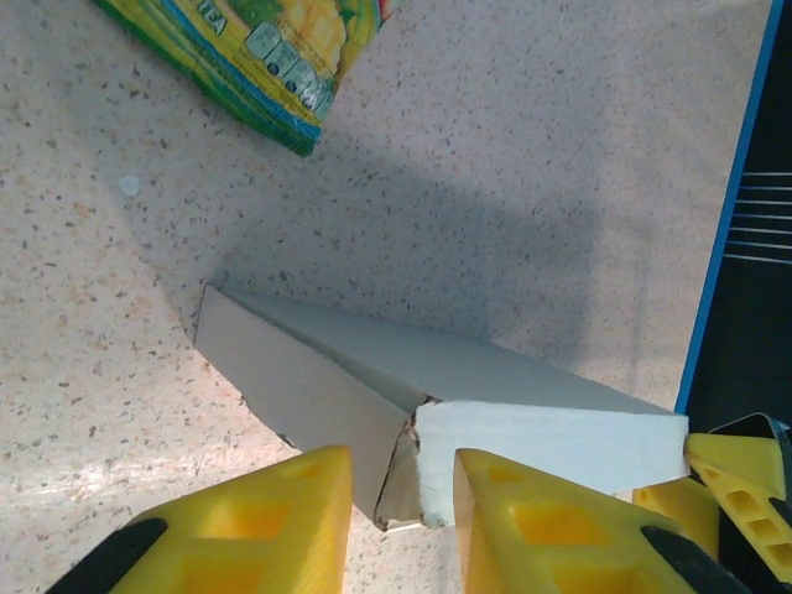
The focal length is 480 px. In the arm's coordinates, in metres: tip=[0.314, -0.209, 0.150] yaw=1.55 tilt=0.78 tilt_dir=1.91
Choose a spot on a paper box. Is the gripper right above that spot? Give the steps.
Paper box: pixel (408, 395)
Going straight down, the gripper lands at: (171, 325)
Gap right in the picture ≈ 0.016 m
Gap up in the picture ≈ 0.006 m, ignoring height (the point only appears below the landing spot because of the viewpoint)
Picture right, in the arm's axes = (cos(yaw), sin(yaw)) = (cos(1.55), sin(1.55)) = (0.021, 1.000)
Picture up, in the arm's axes = (-sin(yaw), cos(yaw)) = (-1.000, 0.021)
Move = gap right * picture right + gap up * picture up = 0.016 * (0.021, 1.000) + 0.006 * (-1.000, 0.021) = (-0.006, 0.016) m
New position = tip + move = (0.314, -0.209) + (-0.006, 0.016) = (0.308, -0.193) m
Length of the move = sqrt((-0.006)^2 + 0.016^2) = 0.017 m
Lined up (within 0.02 m)? 0.017 < 0.02, so yes
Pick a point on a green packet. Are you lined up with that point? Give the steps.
Green packet: pixel (270, 58)
Going straight down, the gripper lands at: (171, 325)
Gap right in the picture ≈ 0.033 m
Gap up in the picture ≈ 0.099 m
Picture right, in the arm's axes = (cos(yaw), sin(yaw)) = (cos(1.55), sin(1.55)) = (0.021, 1.000)
Picture up, in the arm's axes = (-sin(yaw), cos(yaw)) = (-1.000, 0.021)
Move = gap right * picture right + gap up * picture up = 0.033 * (0.021, 1.000) + 0.099 * (-1.000, 0.021) = (-0.098, 0.035) m
New position = tip + move = (0.314, -0.209) + (-0.098, 0.035) = (0.216, -0.174) m
Length of the move = sqrt((-0.098)^2 + 0.035^2) = 0.104 m
Lined up (within 0.02 m)? 0.104 >= 0.02, so no
